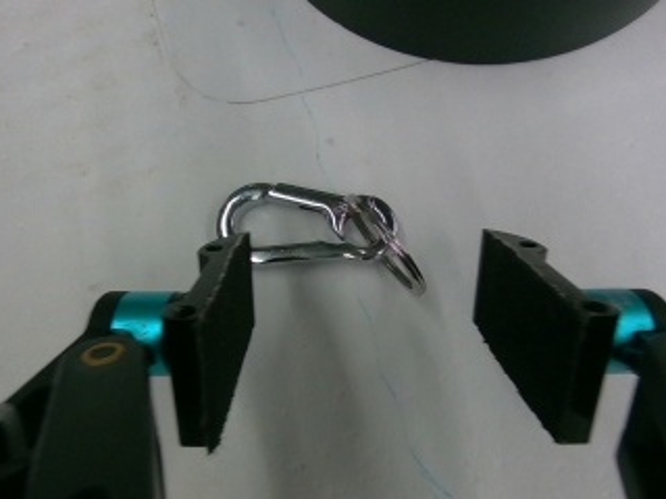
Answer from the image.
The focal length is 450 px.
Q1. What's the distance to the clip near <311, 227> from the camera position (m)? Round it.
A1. I'd say 0.13 m.

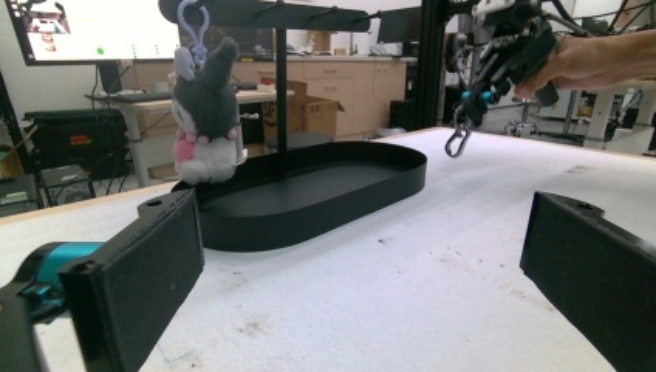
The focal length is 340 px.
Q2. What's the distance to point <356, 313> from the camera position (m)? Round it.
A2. I'd say 0.19 m.

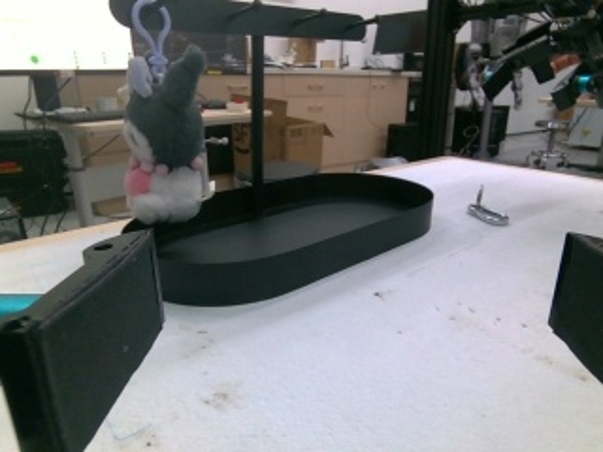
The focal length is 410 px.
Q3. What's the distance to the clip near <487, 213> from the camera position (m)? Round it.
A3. I'd say 0.42 m.

